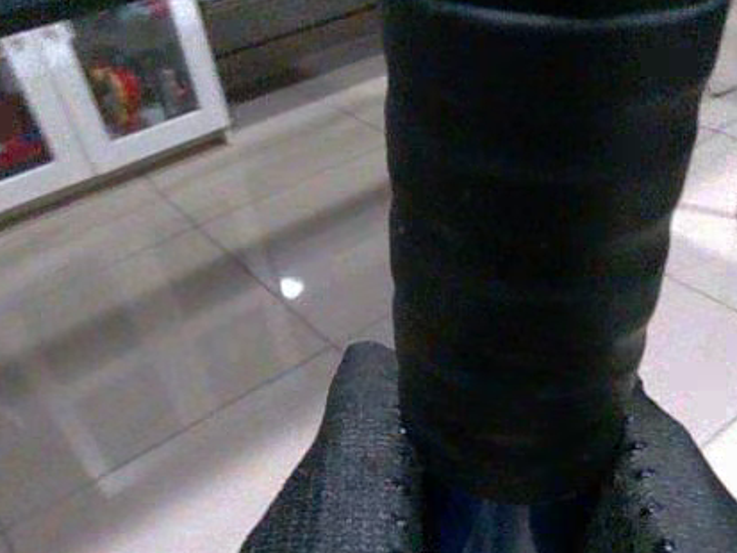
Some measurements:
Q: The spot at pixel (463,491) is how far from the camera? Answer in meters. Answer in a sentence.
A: The spot at pixel (463,491) has a depth from the camera of 0.070 meters.
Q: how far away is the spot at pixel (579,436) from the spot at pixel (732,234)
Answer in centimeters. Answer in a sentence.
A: The actual distance between the spot at pixel (732,234) and the spot at pixel (579,436) is close to 127.8 centimeters.
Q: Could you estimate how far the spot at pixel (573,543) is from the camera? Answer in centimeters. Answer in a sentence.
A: Along the camera's viewing axis, the spot at pixel (573,543) is 7.6 centimeters out.
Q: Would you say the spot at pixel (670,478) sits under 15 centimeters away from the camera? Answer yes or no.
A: yes
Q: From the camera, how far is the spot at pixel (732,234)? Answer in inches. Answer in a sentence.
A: Along the camera's viewing axis, the spot at pixel (732,234) is 46.8 inches out.
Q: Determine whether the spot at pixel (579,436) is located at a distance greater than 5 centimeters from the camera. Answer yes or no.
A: yes
